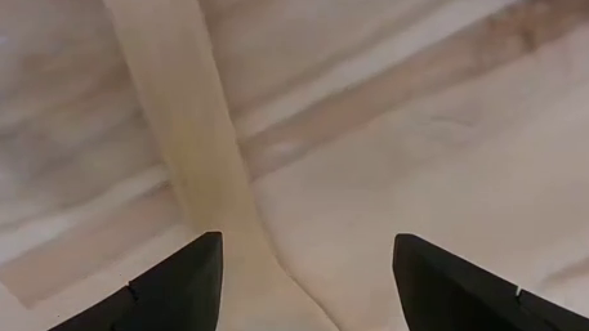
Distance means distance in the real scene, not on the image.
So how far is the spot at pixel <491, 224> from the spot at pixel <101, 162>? Around 131 mm
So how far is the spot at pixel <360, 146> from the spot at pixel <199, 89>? Around 50 mm
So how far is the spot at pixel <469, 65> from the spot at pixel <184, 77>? Around 81 mm
